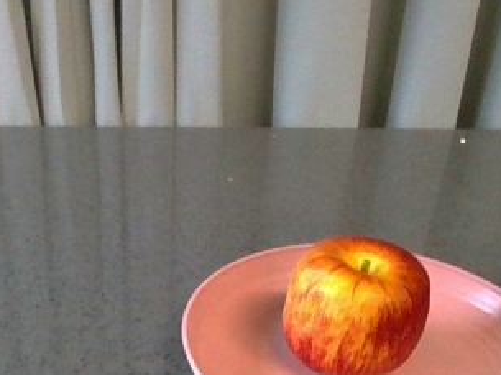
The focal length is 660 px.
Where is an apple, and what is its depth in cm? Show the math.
Pixel: (355, 311)
Edge pixels: (288, 292), (424, 326)
Size in the image = sqrt((424 - 288)**2 + (326 - 292)**2) = 140 px
Physical size ~ 6.6 cm
Depth = focal length * physical size / size in the image = 660 * 6.6 / 140 = 31.1 cm
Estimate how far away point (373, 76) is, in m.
0.717
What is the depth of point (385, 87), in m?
0.732
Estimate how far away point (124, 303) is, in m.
0.410
